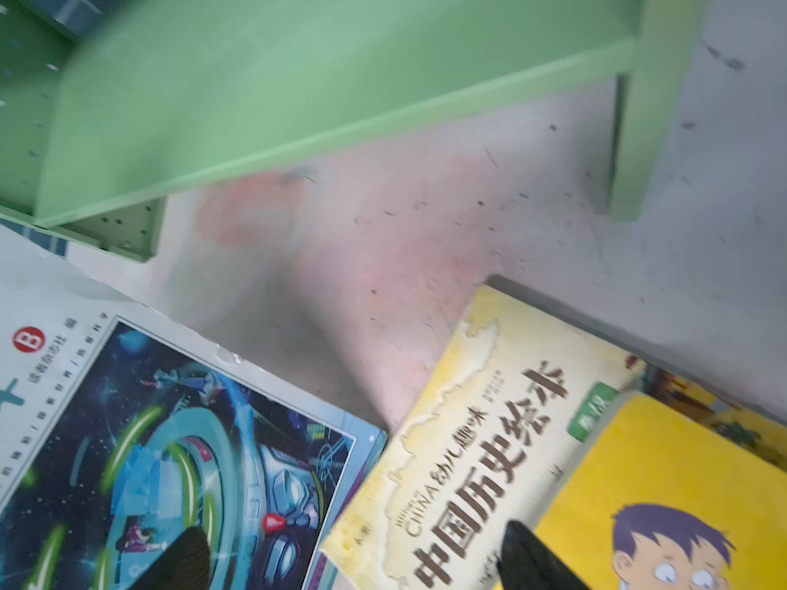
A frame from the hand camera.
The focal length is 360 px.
> The cover at column 527, row 380 doesn't move. Which way, right or left, does the bright yellow cartoon-man book need to travel in the image to reach it? Format: JSON
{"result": "left"}
> Against the bright yellow cartoon-man book as a reference, what is the depth of the cover at column 527, row 380 relative to the camera? Answer farther or closer. Format: JSON
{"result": "farther"}
> In the camera frame, which vertical direction should the end effector take to move toward the bright yellow cartoon-man book: up or down? Format: JSON
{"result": "down"}
